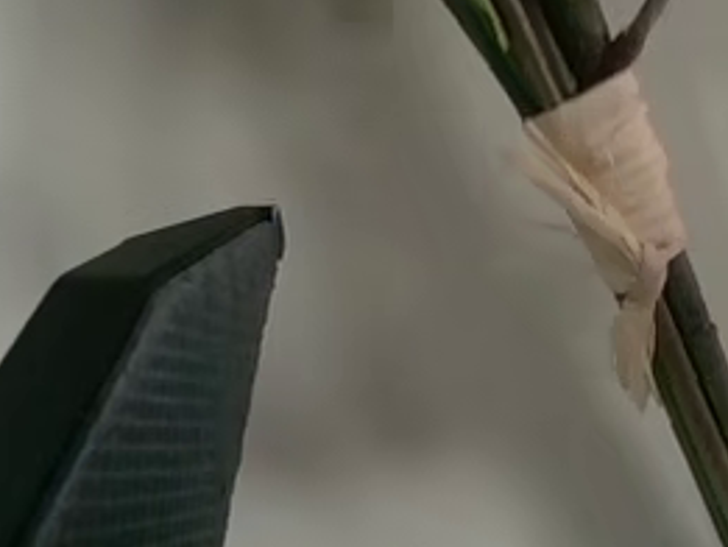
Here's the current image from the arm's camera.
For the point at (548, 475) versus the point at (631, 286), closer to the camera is the point at (631, 286).
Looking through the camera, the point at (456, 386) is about 149 mm away.
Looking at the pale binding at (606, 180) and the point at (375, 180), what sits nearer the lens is the pale binding at (606, 180).
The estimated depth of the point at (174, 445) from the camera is 82 mm.
